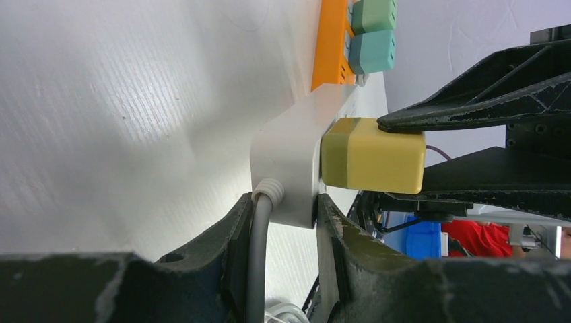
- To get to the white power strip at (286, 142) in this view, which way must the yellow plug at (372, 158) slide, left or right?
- Left.
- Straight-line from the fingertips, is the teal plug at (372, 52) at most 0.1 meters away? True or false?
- False.
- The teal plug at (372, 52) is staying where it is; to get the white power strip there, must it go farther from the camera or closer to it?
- Farther.
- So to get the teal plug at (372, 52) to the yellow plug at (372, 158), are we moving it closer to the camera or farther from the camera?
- Closer.
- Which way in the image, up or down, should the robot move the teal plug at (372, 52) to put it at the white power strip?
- Down.
